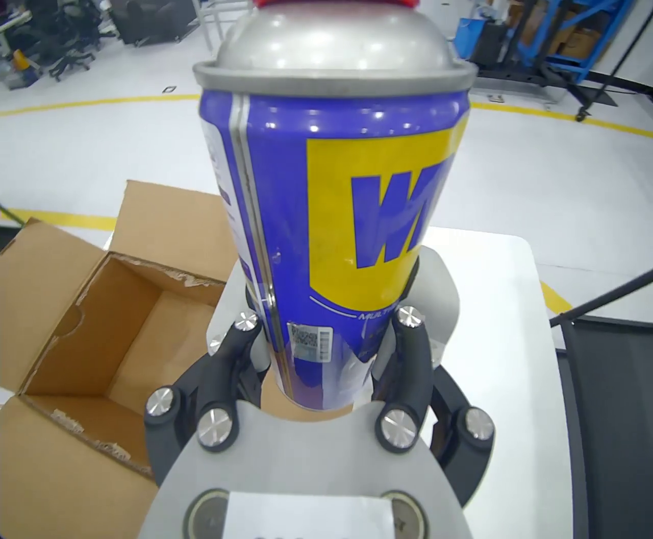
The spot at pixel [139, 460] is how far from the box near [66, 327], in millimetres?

230 millimetres

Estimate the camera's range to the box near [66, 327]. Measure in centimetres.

34.7 centimetres

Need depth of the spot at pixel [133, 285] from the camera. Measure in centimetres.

44.9 centimetres

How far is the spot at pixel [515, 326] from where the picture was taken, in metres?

0.440 metres

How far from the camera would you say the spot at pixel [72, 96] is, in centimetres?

250.2 centimetres

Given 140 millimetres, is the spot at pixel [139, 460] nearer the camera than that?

no

